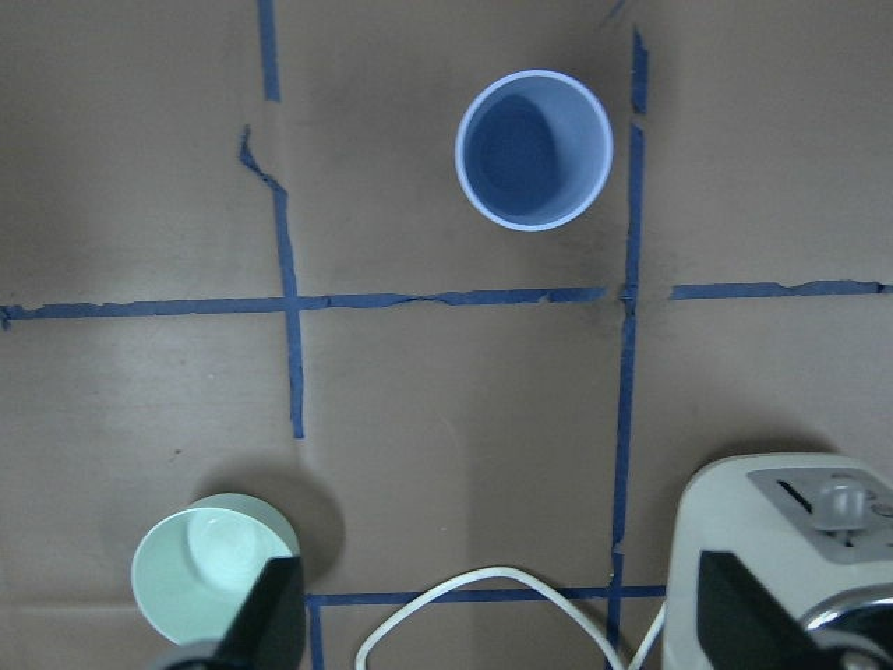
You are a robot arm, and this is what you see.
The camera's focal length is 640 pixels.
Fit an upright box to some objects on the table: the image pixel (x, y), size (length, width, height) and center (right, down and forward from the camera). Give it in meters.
1. light blue cup: [533, 150]; [0.078, 0.078, 0.097]; [0.046, -0.106, 0.376] m

